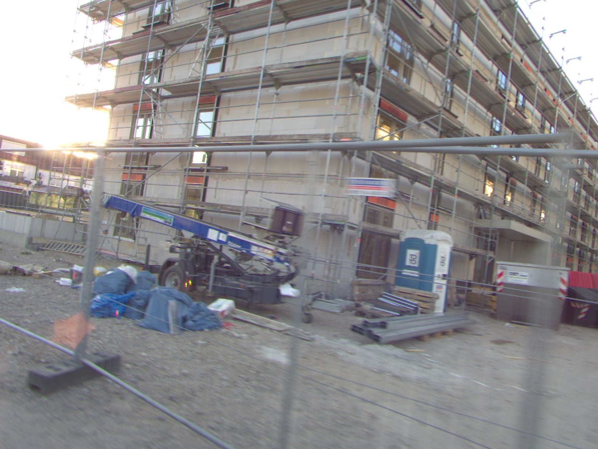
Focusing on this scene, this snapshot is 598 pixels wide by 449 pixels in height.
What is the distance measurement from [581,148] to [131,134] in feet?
56.6

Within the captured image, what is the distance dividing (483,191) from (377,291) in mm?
8116

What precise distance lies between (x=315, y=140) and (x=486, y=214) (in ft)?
53.5

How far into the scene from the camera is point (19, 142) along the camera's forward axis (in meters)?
46.4

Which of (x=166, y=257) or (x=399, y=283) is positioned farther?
(x=399, y=283)

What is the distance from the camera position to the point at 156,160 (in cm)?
1502

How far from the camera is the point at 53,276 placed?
7729 millimetres

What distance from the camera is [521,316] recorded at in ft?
34.5

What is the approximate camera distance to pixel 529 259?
17.7m

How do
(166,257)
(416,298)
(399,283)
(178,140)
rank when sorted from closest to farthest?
(166,257) → (416,298) → (399,283) → (178,140)

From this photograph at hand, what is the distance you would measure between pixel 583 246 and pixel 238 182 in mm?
24544

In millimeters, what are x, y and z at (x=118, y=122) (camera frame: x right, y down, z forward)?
(-7913, -4309, 16842)

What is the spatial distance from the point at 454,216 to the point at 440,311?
600 centimetres

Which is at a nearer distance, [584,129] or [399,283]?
[584,129]

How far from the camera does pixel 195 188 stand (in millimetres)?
13571

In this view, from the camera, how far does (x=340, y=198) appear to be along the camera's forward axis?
10576 mm

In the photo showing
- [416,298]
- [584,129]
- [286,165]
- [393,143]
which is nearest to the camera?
[584,129]

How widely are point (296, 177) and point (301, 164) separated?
0.38 metres

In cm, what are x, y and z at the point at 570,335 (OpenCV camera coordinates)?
(759, 298, 982)

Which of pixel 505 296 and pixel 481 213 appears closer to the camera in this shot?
pixel 505 296

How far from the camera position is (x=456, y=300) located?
1461 cm

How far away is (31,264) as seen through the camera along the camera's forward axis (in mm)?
9057

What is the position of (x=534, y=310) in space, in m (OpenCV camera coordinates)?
(6.81, 2.39, 10.24)
